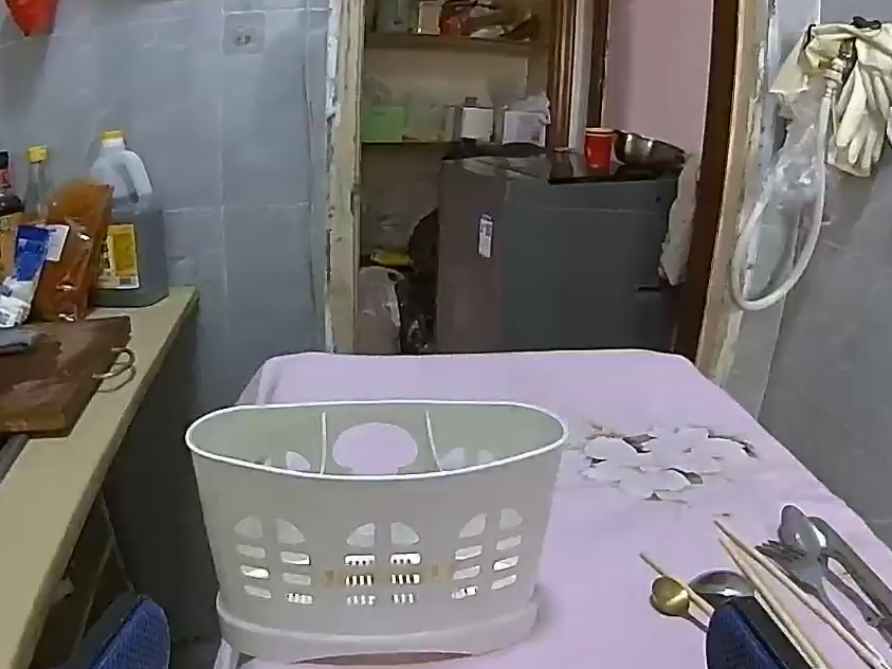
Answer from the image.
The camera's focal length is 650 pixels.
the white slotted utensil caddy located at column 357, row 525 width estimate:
17 cm
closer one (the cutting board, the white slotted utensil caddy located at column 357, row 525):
the white slotted utensil caddy
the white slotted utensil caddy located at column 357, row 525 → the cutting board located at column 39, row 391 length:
42 cm
